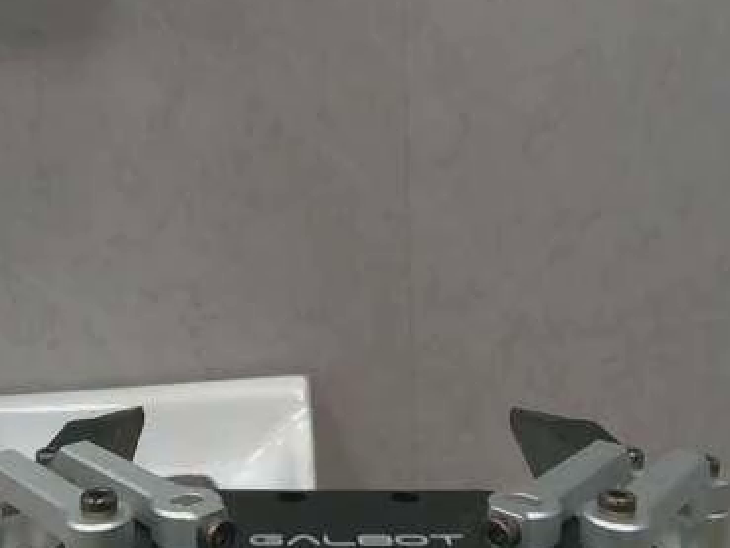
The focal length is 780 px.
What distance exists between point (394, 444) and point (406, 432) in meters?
0.013

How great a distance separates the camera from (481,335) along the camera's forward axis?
1.912ft

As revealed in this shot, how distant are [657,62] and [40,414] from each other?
1.595 ft

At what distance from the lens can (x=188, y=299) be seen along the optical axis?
0.547 meters

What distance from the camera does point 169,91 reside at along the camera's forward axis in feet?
1.625

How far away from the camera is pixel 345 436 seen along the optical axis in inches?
23.62

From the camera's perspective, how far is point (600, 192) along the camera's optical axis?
0.552 metres

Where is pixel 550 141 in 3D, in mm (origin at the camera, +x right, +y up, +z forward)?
(125, 90, 535)

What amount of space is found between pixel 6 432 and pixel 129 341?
107 mm

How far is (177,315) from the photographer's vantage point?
1.805 feet

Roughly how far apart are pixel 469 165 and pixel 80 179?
10.47 inches

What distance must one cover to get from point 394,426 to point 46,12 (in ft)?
1.264

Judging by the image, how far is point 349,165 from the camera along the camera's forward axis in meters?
0.525

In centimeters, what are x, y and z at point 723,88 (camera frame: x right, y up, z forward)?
(23.8, 12.5, 53.4)

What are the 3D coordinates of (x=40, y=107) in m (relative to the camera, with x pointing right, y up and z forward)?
(-0.214, 0.110, 0.490)

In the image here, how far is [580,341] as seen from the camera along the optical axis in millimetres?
592

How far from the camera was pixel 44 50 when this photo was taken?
1.566ft

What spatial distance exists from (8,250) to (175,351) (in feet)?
0.452
